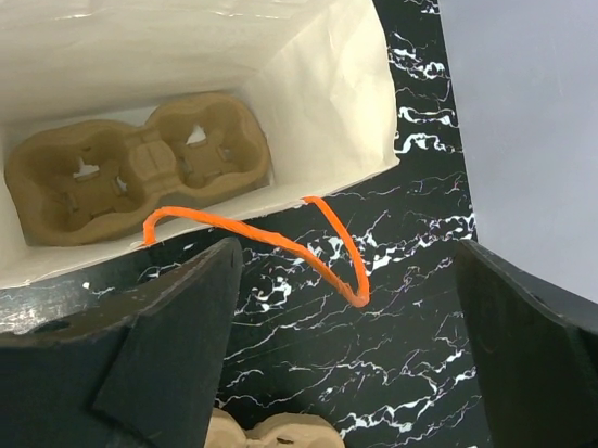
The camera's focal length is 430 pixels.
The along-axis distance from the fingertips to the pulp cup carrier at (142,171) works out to 174 mm.
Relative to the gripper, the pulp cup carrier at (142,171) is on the left.
